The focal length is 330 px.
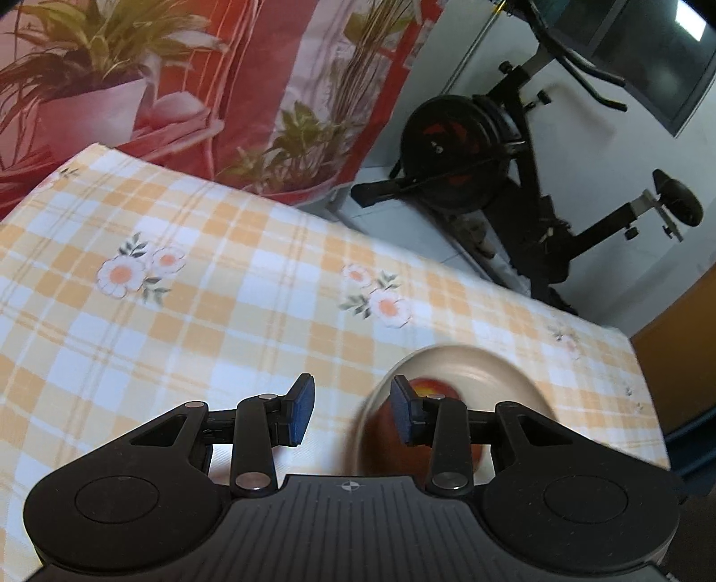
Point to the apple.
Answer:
(428, 387)

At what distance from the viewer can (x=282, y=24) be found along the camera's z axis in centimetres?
35.8

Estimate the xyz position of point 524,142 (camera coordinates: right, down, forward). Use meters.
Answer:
(0.590, -0.544, 0.930)

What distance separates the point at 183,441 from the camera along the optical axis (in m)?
0.072

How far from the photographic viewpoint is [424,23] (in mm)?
552

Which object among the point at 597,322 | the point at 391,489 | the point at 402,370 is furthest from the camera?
the point at 597,322

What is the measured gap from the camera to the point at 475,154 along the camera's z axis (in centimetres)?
104.6

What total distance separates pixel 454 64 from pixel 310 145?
100.0 cm

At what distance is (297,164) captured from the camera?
0.674 m

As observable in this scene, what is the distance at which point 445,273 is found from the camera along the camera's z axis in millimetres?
348

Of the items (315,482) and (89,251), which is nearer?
(315,482)

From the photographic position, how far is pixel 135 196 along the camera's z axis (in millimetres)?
246

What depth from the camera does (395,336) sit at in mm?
265

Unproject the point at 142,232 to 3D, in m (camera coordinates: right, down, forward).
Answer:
(-0.167, -0.057, 0.228)

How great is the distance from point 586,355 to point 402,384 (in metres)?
0.383

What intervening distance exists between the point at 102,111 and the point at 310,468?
421 mm

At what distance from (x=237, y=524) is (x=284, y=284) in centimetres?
21.6

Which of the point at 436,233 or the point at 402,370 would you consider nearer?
the point at 402,370
